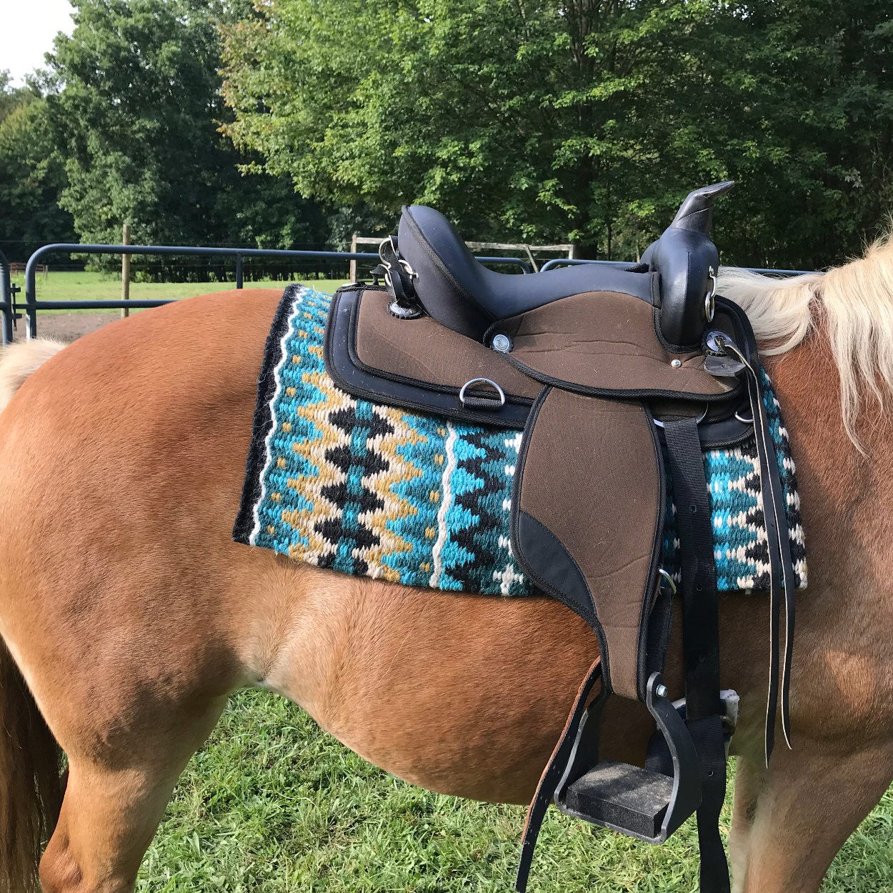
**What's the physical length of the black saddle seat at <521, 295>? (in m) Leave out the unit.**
0.44

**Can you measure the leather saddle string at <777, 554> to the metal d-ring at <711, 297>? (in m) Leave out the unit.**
0.37

